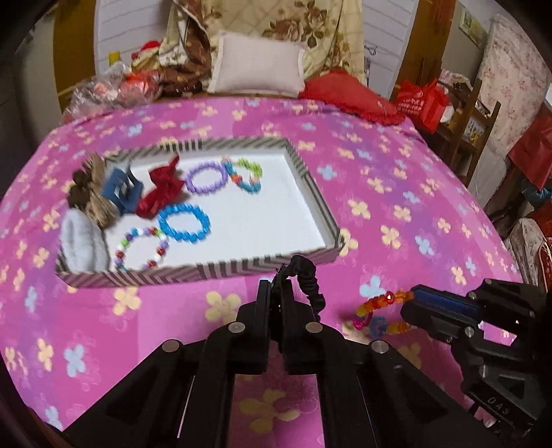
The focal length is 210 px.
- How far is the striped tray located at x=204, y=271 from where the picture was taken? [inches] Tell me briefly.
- 7.3 inches or so.
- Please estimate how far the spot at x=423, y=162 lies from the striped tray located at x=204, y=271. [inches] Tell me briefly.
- That's roughly 25.3 inches.
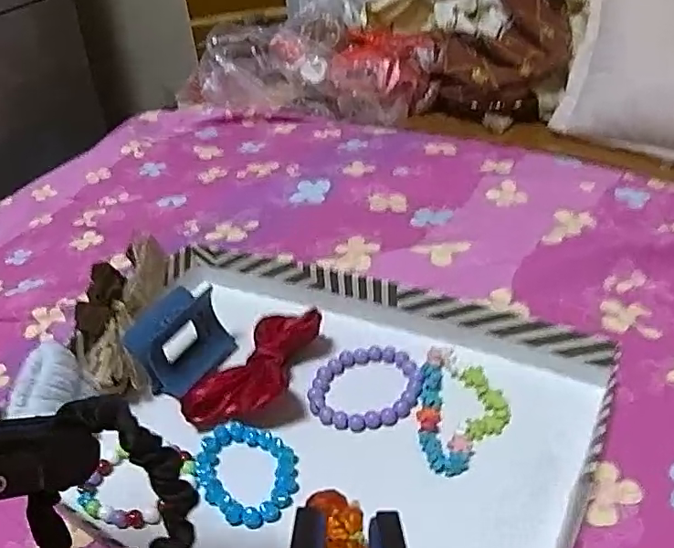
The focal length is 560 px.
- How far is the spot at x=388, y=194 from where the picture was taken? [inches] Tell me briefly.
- 22.5 inches or so.
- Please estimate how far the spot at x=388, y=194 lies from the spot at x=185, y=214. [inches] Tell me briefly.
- That's roughly 8.6 inches.
